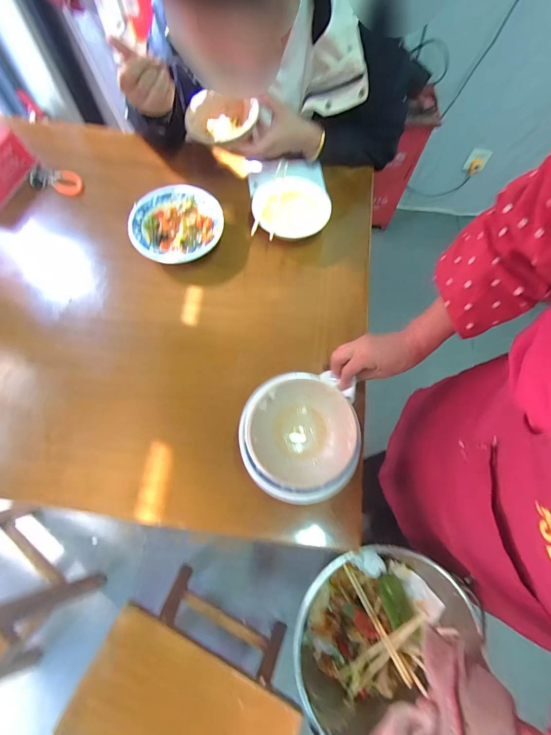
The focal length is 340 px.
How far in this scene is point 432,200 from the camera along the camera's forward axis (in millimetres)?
1629

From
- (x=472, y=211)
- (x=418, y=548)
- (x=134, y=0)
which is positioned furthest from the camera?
(x=472, y=211)

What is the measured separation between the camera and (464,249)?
1.315ft

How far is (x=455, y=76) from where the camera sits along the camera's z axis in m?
1.227

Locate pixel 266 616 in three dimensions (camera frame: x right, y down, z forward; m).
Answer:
(-0.027, 0.779, 1.070)

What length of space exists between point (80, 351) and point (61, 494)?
0.759 ft

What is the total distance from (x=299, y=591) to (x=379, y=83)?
4.629 ft

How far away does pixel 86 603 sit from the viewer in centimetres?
109.0

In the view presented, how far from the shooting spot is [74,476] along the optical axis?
1.652 feet

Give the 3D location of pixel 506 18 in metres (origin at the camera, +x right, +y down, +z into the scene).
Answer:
(0.737, -1.112, 1.090)

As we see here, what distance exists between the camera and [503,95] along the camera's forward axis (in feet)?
4.325

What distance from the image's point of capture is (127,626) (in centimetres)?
70.1

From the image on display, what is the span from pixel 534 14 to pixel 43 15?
155.2 cm

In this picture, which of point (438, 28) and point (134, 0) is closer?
point (134, 0)

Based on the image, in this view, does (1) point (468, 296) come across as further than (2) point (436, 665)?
Yes

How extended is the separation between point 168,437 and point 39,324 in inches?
12.45

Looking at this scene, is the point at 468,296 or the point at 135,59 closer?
the point at 468,296

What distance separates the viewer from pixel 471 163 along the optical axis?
149.9 cm

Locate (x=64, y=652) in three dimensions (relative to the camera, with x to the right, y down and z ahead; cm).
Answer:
(-63.0, 85.4, 102.2)

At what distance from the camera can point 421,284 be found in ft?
5.483

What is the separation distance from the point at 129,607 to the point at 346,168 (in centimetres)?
106.6

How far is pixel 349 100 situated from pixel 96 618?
60.71 inches

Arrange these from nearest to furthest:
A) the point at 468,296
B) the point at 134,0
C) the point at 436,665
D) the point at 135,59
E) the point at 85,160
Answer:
the point at 436,665, the point at 468,296, the point at 135,59, the point at 85,160, the point at 134,0
